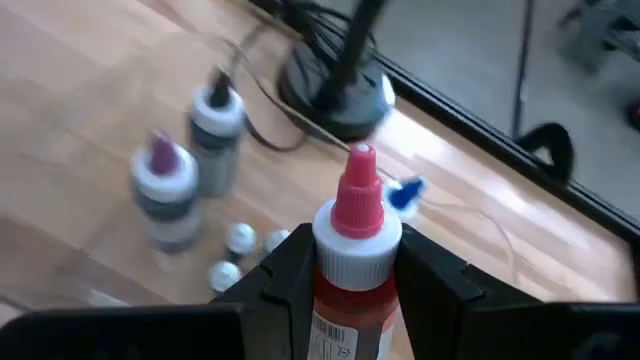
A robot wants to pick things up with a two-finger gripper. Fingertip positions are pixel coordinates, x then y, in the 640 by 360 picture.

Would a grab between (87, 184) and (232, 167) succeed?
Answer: Yes

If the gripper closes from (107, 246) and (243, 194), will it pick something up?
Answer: No

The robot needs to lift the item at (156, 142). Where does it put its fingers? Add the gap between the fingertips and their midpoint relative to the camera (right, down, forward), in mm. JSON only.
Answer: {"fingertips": [[92, 197], [228, 161]], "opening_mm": 67, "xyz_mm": [-82, -1, 168]}

